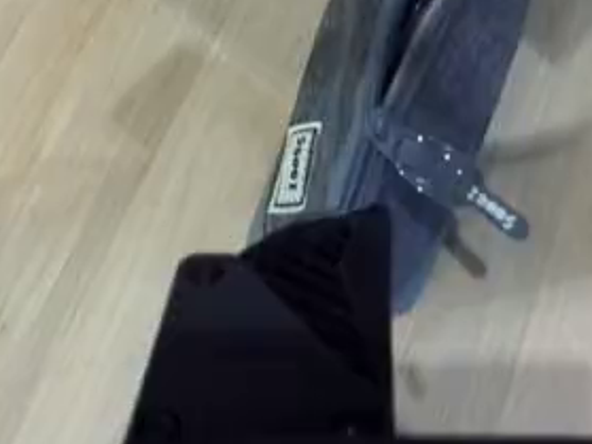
Operator: Check whether the distance from the camera to the bag at x=410, y=54 is below 52cm. True or false?
Robot: true
Operator: Figure out the depth difference between the surface at x=563, y=139 and the closer surface at x=304, y=207
(in cm) A rough figure will do. Use a full sentence.
Robot: Along the optical axis, the surface at x=563, y=139 is offset behind the surface at x=304, y=207 by 5cm.
Operator: Is the surface at x=542, y=207 more in the foreground than the surface at x=251, y=334? True or false?
Robot: false
Operator: depth from camera for the surface at x=493, y=300
(in cm) A rough figure will do. Use a full sentence.
Robot: In camera coordinates, the surface at x=493, y=300 has a depth of 33cm.
Operator: I'd like the distance from the camera to the surface at x=537, y=277. (in cm) A rough figure will do. Use a full sentence.
Robot: Relative to the camera, the surface at x=537, y=277 sits at a depth of 33cm.
Operator: Given 80cm, is the surface at x=194, y=234 nearer the camera than that? True or false?
Robot: true
